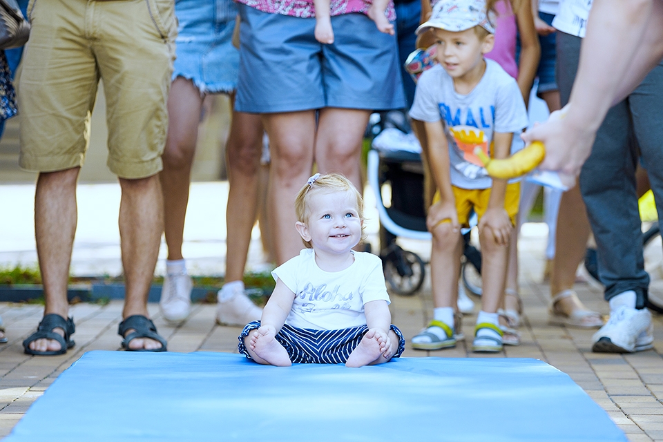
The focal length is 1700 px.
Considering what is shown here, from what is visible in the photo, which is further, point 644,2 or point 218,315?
point 218,315

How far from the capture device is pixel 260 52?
7184mm

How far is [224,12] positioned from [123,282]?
7.73 feet

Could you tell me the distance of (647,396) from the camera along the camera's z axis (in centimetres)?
563

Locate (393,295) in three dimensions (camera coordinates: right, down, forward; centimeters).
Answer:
(38, 46, 1050)

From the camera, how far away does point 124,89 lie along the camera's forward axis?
6742mm

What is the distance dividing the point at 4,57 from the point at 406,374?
2756mm

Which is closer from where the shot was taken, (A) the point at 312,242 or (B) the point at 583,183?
(A) the point at 312,242

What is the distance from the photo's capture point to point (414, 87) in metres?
8.93

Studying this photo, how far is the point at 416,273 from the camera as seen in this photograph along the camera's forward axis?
34.7 feet

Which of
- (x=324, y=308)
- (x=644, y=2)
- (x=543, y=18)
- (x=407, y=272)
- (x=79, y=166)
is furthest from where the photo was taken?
(x=407, y=272)

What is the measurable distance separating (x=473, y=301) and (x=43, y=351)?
161 inches

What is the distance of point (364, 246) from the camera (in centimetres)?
1037

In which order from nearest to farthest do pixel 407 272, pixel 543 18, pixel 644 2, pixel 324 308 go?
1. pixel 644 2
2. pixel 324 308
3. pixel 543 18
4. pixel 407 272

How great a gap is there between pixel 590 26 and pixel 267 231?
8.88m

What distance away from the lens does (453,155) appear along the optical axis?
762cm

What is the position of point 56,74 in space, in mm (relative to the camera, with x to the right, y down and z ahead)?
(-1086, -579, 6727)

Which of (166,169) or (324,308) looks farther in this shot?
(166,169)

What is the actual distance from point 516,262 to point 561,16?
2.28 m

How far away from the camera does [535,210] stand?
2528 centimetres

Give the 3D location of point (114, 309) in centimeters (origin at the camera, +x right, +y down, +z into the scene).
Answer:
(-117, 48, 917)

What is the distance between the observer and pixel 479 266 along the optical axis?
33.3 feet

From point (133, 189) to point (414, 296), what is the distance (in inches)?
145
